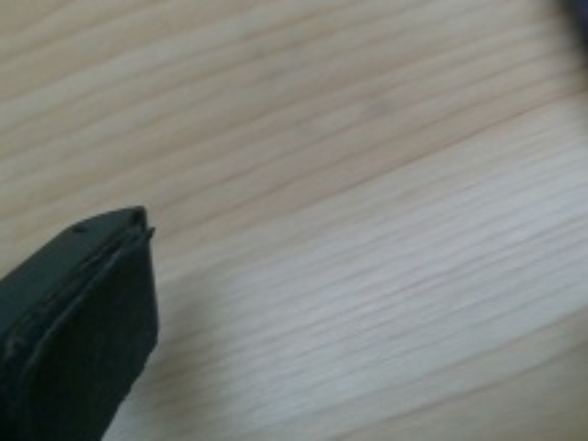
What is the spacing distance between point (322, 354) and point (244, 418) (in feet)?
0.057

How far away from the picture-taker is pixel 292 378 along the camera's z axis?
10.6 centimetres

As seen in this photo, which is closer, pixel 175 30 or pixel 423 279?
pixel 423 279

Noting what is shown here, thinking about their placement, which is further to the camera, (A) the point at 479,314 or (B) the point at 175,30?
(B) the point at 175,30

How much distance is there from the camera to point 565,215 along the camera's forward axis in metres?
0.114

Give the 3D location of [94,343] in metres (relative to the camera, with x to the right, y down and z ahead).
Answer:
(-0.025, 0.015, 0.076)

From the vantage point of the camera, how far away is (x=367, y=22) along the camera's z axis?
137 millimetres

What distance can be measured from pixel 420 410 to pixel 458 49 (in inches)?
3.18

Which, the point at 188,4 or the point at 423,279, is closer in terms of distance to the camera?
the point at 423,279

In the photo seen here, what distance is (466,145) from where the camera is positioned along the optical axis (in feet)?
0.397

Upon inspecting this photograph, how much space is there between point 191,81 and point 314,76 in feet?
0.092

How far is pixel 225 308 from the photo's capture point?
0.368 ft

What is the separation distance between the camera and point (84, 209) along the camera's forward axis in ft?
0.406

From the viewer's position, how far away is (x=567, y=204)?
11.4 centimetres

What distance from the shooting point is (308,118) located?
0.417 feet

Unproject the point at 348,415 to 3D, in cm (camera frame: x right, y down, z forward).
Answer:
(1.0, 3.4, 10.3)

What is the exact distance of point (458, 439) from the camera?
9.9 centimetres

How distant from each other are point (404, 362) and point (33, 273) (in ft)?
0.209

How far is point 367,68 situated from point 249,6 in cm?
3.4

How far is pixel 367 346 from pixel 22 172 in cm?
8.1

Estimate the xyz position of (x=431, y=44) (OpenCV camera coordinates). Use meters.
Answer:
(0.032, -0.041, 0.132)
